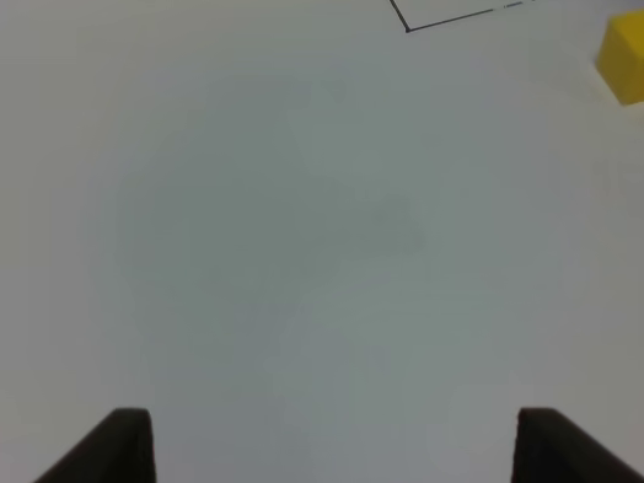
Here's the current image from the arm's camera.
Camera distance of the point at [299, 349]? 38.9 cm.
Which one is less deep in the scene, the point at [12, 69] or the point at [384, 384]? The point at [384, 384].
So how far away from us is the point at [595, 289] in this picture? 40.6 cm.
